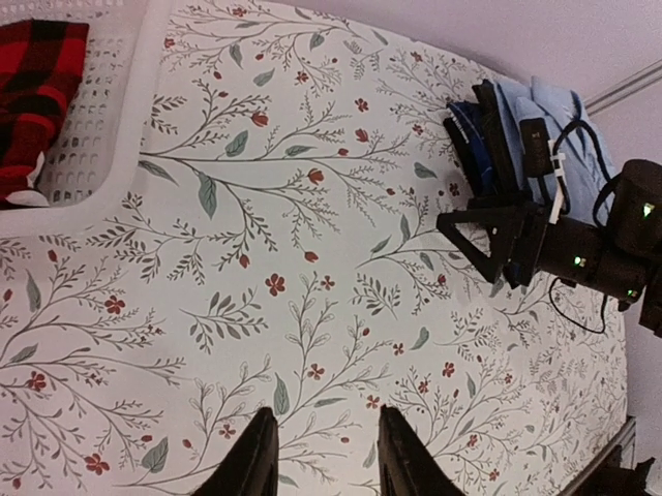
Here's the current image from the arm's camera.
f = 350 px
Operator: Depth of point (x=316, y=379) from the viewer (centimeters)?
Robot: 27.5
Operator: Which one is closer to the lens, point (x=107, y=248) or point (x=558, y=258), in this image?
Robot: point (x=107, y=248)
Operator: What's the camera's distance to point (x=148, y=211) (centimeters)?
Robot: 24.9
